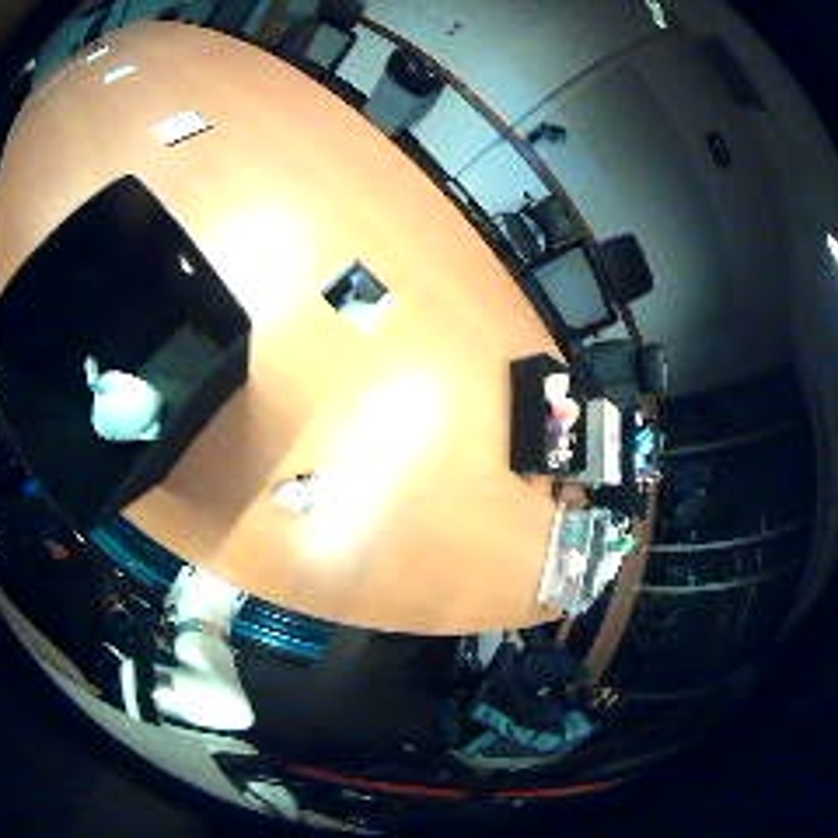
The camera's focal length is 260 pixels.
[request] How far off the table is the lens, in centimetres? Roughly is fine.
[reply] 54
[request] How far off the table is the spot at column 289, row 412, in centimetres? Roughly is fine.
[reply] 0
